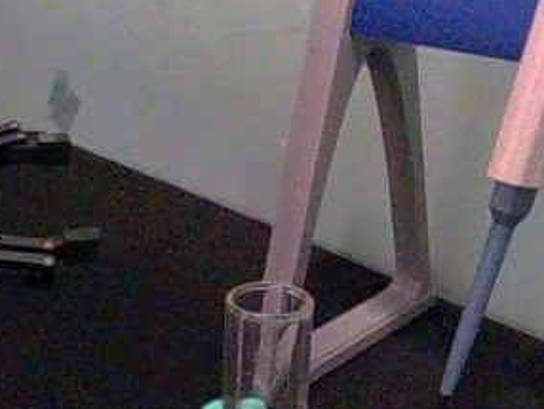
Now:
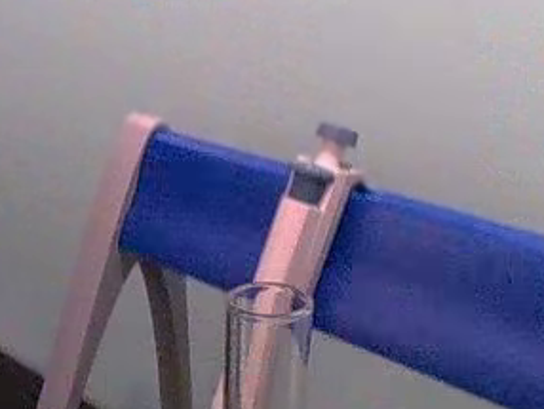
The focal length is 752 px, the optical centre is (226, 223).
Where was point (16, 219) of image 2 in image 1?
[214, 62]
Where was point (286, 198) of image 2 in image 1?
out of view
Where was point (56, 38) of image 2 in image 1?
out of view
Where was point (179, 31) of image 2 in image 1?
out of view
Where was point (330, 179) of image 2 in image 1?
out of view
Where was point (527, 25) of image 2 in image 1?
out of view
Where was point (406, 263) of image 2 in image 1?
out of view
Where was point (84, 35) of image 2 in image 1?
out of view
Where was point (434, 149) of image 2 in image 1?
out of view
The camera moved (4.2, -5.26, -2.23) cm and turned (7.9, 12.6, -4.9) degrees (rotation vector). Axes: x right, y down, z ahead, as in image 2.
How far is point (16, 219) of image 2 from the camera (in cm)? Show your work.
Same point in image 1: (214, 62)
Lens distortion: small
Without the rotation = (214, 62) rotated by (-7.9, -12.6, 4.9) degrees = (57, 158)
Parallax in y = 158 − 219 = -61 px
Pixels from centre = 158 − 223 = -65 px
Depth = (focal length × move down − pixels from centre × move ahead) / parallax = (752 × (-5.26) − (-65) × (-2.23)) / (-61) = (-3955.52 − 144.95) / (-61) = -4100.47 / (-61) = 67.2 cm
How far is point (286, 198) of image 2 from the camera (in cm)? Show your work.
Same point in image 1: out of view, so can't triangulate
Depth ≈ 31.7 cm
